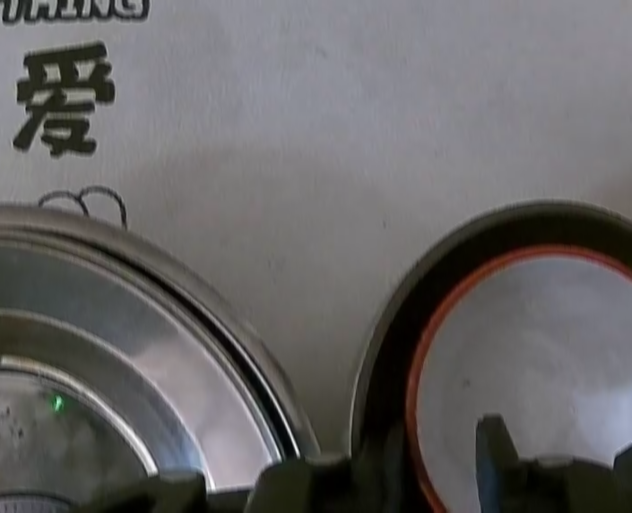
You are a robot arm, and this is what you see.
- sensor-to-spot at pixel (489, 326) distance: 7 in
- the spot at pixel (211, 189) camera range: 8 in
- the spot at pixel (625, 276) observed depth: 7 in
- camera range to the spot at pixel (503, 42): 10 in
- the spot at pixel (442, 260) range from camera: 6 in
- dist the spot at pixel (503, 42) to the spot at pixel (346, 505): 8 in
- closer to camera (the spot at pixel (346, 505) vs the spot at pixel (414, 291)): The spot at pixel (346, 505)
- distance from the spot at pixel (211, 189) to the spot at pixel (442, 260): 3 in
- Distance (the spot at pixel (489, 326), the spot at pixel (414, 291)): 1 in
